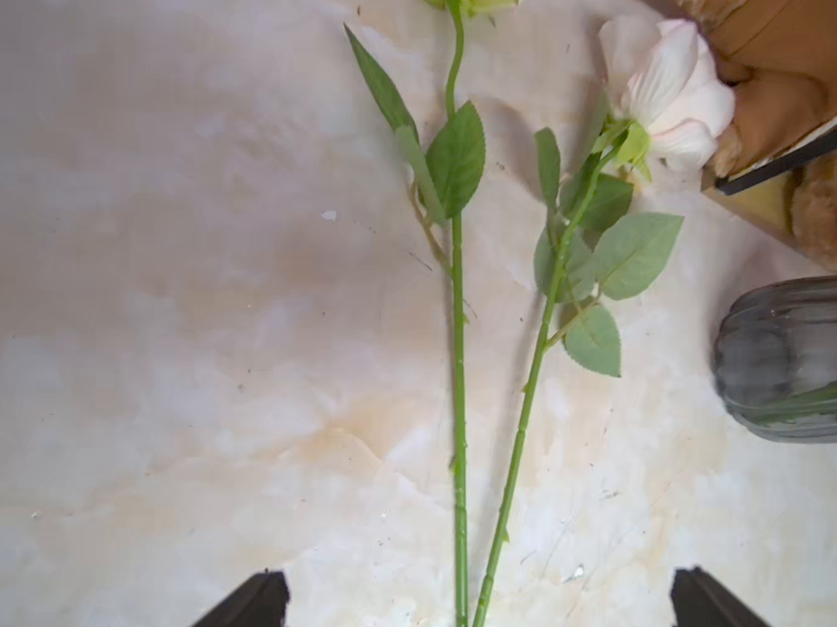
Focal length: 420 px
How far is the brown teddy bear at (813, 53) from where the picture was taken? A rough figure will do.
~24 cm
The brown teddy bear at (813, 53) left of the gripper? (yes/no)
no
